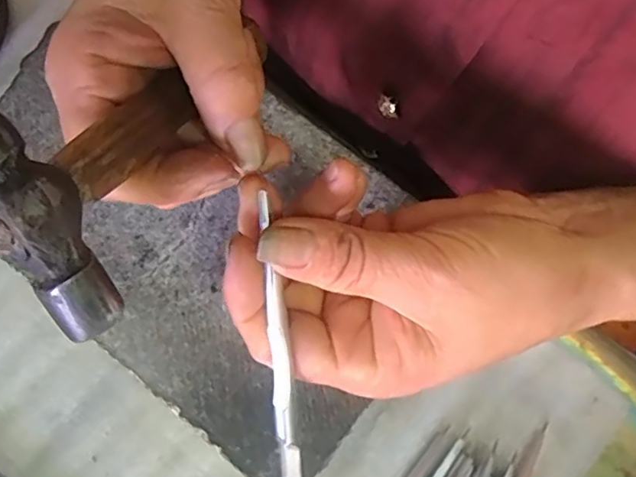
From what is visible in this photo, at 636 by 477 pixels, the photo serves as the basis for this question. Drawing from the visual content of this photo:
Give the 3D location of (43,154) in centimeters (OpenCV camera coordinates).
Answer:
(-13.7, -4.2, 27.4)

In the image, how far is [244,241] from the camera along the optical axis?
0.613 ft

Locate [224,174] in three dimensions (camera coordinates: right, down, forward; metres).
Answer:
(-0.030, -0.020, 0.184)

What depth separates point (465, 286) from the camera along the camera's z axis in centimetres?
19.0

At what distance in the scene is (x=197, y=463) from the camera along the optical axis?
29.9 cm

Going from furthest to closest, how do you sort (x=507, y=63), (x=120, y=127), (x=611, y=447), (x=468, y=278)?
(x=611, y=447) > (x=507, y=63) > (x=468, y=278) > (x=120, y=127)

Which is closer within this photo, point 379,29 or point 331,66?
point 379,29

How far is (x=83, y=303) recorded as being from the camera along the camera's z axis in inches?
5.77

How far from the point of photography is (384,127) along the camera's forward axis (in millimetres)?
306

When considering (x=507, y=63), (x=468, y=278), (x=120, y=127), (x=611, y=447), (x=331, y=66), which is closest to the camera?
(x=120, y=127)

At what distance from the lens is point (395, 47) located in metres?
0.252

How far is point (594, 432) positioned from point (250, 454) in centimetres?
19.1

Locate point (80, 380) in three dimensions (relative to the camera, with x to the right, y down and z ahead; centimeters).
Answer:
(-12.6, 7.5, 29.7)

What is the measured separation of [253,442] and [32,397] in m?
0.128

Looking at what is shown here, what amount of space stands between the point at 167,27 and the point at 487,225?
0.399 feet

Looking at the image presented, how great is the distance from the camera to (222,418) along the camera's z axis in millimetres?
254

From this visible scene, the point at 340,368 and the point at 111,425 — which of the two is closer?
the point at 340,368

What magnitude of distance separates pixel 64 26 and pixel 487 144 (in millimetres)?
175

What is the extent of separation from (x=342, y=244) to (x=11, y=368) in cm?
21.1

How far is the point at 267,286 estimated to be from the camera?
0.629 ft

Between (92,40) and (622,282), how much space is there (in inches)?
7.50

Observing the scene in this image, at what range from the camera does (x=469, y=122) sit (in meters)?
0.255

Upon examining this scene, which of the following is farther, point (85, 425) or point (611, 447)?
point (611, 447)
